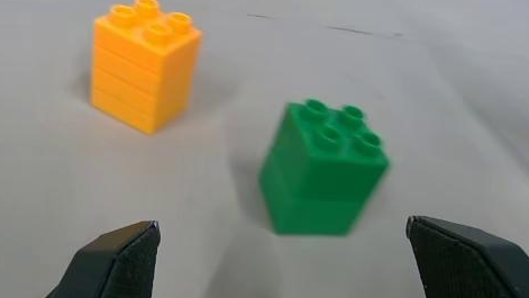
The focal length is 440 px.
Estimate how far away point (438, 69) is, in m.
0.329
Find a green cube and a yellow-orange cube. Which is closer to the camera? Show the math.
Green cube: pixel (322, 169), depth ≈ 14.4 cm
Yellow-orange cube: pixel (144, 65), depth ≈ 16.5 cm
Comparison: 14.4 < 16.5
Closer: green cube
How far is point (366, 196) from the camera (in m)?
0.158
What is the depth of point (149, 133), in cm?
18.3
